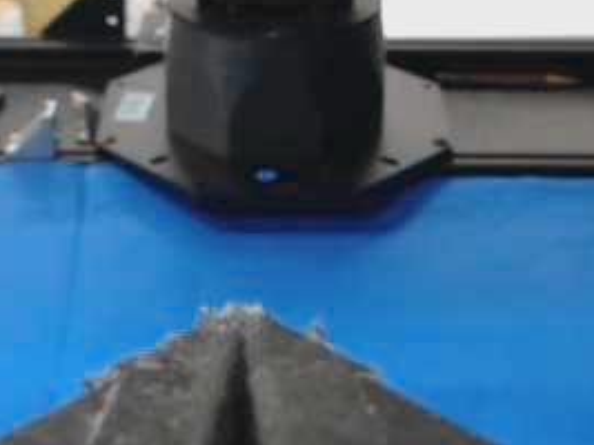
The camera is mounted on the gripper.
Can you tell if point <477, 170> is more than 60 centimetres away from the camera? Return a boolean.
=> True
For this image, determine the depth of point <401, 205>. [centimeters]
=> 81.0 centimetres
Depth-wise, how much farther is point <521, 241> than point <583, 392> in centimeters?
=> 12.4 centimetres
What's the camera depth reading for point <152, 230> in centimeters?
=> 77.9 centimetres
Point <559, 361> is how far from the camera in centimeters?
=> 67.8 centimetres
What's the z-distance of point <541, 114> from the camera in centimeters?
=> 93.8 centimetres
